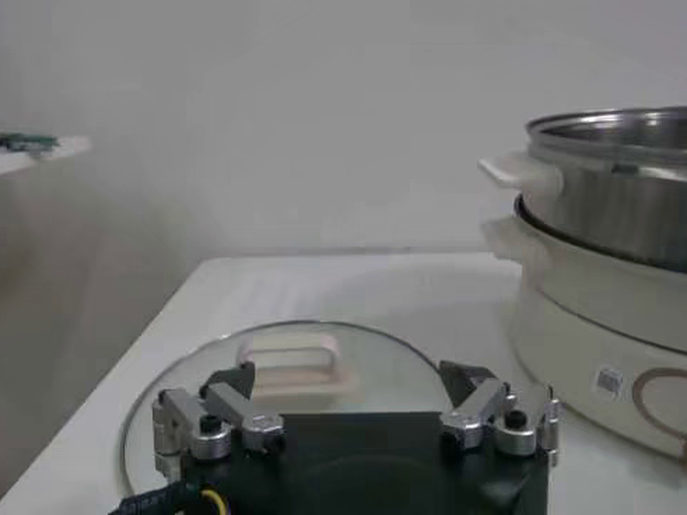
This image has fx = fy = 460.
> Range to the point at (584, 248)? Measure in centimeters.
32.9 centimeters
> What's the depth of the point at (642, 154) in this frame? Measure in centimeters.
29.1 centimeters
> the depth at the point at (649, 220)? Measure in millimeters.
295 millimeters
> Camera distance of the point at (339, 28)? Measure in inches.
25.3 inches
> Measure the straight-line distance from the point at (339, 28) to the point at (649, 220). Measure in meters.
0.494 meters
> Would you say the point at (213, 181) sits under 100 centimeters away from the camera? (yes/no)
yes
